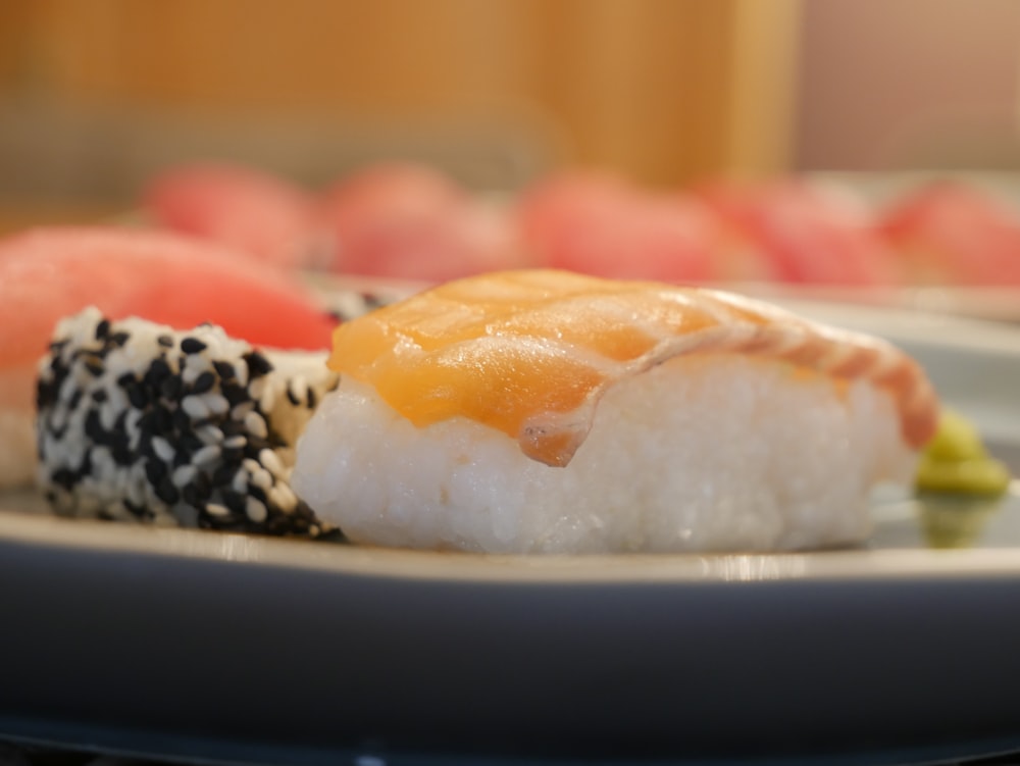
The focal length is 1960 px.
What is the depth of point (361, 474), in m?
0.169
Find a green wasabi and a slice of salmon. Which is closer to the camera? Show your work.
Green wasabi: pixel (960, 461), depth ≈ 21.5 cm
Slice of salmon: pixel (587, 351), depth ≈ 16.8 cm
Comparison: 16.8 < 21.5
Answer: slice of salmon
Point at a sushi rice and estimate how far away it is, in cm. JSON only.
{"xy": [623, 466], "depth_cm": 17.7}
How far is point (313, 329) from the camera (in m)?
0.213
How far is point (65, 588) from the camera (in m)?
0.147
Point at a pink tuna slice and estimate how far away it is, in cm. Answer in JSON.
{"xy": [414, 226], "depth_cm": 38.6}
